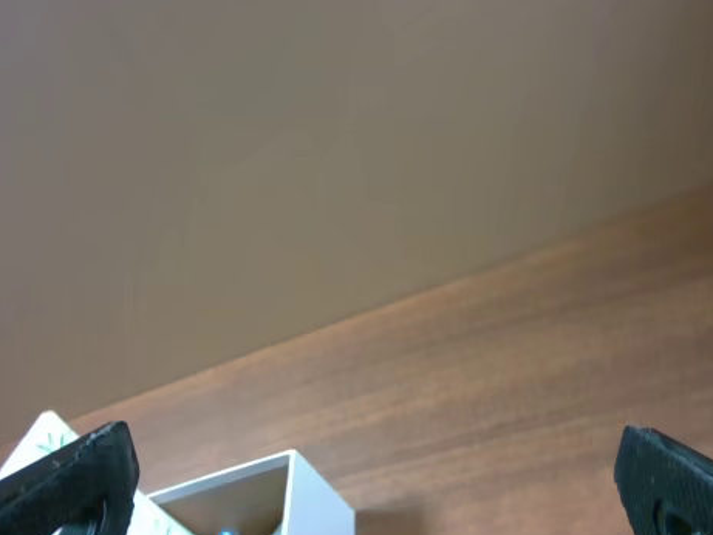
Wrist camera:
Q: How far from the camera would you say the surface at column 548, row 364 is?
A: approximately 45.8 cm
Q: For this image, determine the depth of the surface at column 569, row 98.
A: approximately 47.4 cm
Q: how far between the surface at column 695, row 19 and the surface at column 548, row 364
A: approximately 34.0 cm
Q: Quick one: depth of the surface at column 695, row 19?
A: approximately 42.7 cm
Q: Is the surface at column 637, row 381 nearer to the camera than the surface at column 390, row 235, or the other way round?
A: the surface at column 637, row 381
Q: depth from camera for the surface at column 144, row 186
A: approximately 53.9 cm
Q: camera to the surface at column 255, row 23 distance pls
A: approximately 43.8 cm
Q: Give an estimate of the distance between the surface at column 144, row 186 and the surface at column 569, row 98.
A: approximately 44.1 cm
